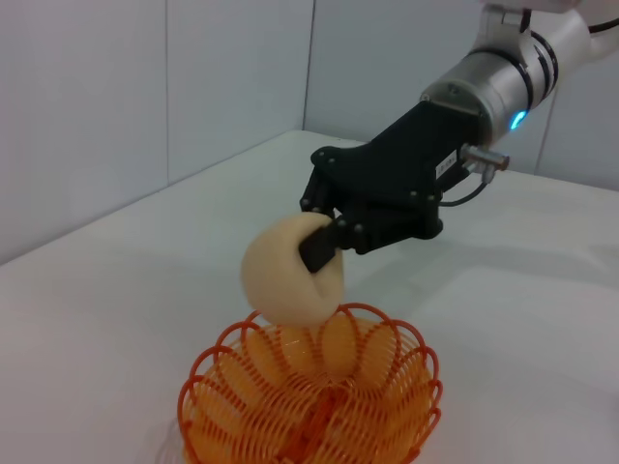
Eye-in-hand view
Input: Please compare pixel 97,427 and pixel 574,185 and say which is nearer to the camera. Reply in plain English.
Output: In the comparison between pixel 97,427 and pixel 574,185, the closer to the camera is pixel 97,427.
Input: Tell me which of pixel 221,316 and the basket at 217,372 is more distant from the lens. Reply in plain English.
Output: Of the pair pixel 221,316 and the basket at 217,372, the one farther out is pixel 221,316.
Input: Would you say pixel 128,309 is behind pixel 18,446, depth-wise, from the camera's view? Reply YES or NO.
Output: YES.
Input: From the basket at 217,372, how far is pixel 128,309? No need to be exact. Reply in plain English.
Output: Straight-line distance, the basket at 217,372 to pixel 128,309: 129 mm.
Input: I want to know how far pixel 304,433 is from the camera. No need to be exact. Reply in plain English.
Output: Relative to the camera, pixel 304,433 sits at a depth of 374 mm.
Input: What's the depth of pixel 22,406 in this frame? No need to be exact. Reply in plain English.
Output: From the lens, pixel 22,406 is about 379 mm away.
